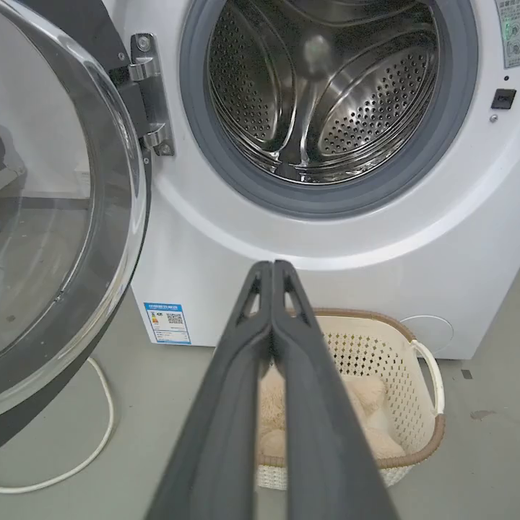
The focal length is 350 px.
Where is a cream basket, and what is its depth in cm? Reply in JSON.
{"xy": [375, 347], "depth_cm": 59.4}
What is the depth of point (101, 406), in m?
0.62
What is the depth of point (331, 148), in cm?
46.8
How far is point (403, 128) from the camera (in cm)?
44.2
